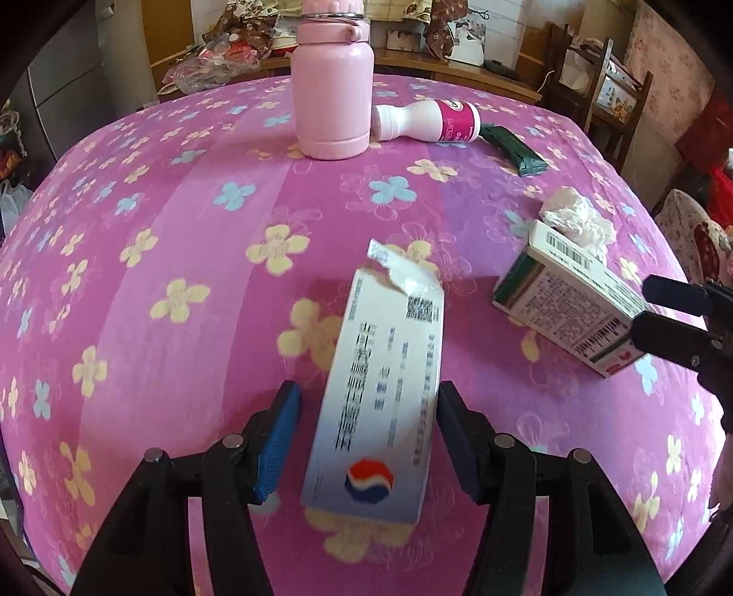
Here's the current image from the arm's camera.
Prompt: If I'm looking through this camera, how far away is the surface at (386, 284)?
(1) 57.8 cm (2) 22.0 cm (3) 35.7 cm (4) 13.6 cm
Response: (4)

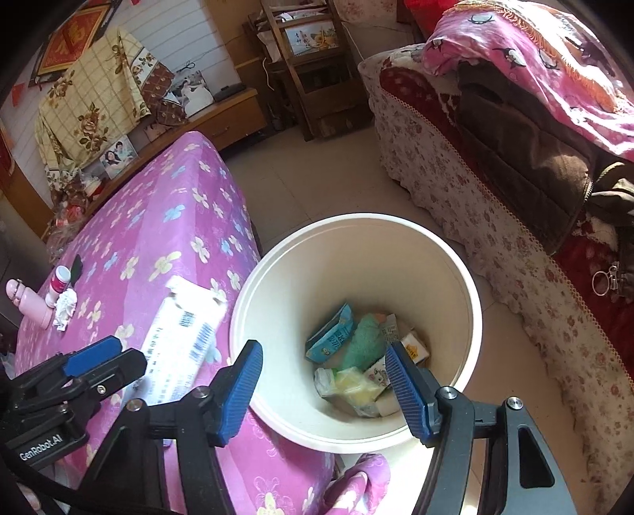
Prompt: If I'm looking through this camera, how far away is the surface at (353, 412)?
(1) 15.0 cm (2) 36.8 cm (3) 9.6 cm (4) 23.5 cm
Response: (2)

